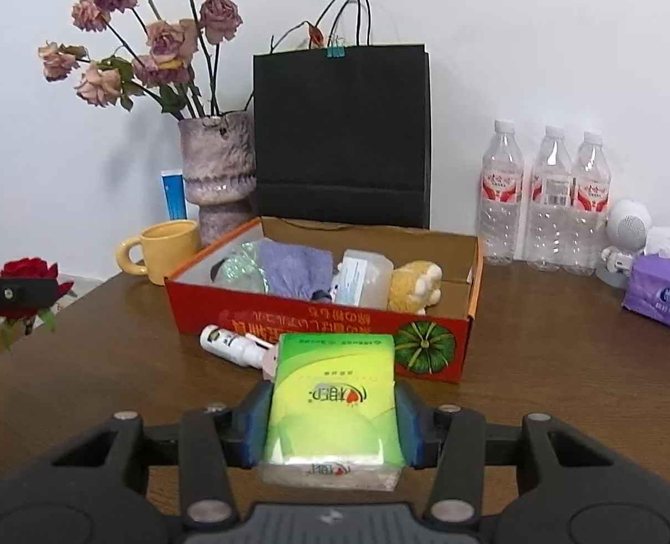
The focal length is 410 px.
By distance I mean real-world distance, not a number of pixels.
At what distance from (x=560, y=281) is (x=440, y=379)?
0.326 meters

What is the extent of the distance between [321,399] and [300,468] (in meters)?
0.022

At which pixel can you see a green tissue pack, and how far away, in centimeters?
(336,392), 12.2 centimeters

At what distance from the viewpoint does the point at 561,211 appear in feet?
1.831

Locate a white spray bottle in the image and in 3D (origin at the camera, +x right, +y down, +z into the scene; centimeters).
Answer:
[233, 344], at (-10.1, 7.2, 40.0)

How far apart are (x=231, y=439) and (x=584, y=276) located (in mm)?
654

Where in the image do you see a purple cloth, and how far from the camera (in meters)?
[297, 270], 0.497 meters

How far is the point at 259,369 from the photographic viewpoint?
0.402 m

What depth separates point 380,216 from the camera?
58.1cm

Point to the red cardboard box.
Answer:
(311,325)

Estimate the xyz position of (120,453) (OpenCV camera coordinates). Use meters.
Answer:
(-0.043, 0.036, 0.069)

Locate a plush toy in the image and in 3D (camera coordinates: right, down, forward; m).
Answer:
(414, 286), at (0.086, 0.016, 0.443)

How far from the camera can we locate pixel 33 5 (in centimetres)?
74.5

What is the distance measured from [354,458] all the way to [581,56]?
0.671 meters

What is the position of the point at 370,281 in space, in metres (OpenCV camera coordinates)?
(0.034, 0.009, 0.393)

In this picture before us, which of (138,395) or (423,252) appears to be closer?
(138,395)

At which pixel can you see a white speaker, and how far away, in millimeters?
(628, 228), 513 millimeters

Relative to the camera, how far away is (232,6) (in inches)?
18.95

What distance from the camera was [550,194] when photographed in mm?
553

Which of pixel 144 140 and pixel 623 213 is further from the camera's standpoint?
pixel 144 140

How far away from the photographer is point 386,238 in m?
0.578

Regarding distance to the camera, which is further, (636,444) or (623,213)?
(623,213)

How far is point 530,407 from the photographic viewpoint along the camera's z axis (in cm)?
33.1
